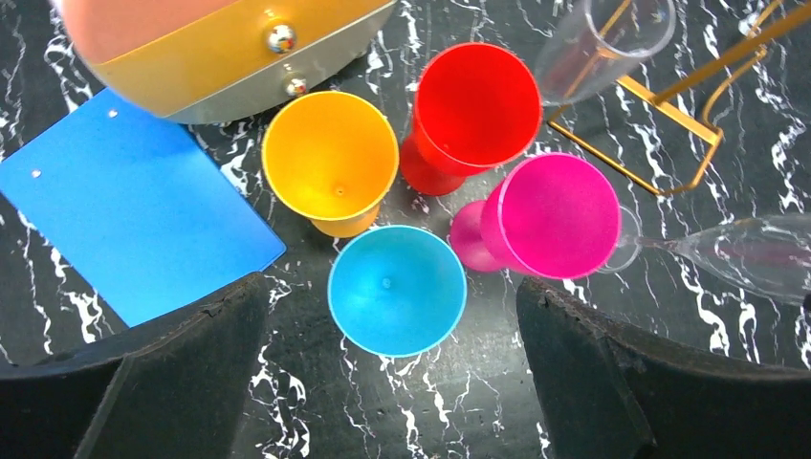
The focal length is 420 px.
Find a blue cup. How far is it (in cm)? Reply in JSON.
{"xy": [398, 282], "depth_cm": 35.5}
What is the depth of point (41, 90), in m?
0.40
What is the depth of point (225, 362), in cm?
11.1
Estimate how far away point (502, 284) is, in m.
0.43
